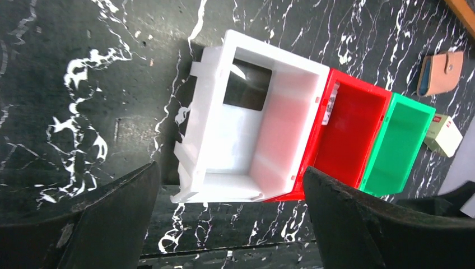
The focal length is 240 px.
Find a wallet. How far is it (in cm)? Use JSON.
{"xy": [439, 77], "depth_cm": 45.1}
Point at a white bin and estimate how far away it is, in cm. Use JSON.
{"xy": [241, 148], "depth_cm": 32.2}
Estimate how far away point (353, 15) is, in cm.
34.1
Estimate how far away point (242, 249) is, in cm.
38.5
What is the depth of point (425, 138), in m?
0.510
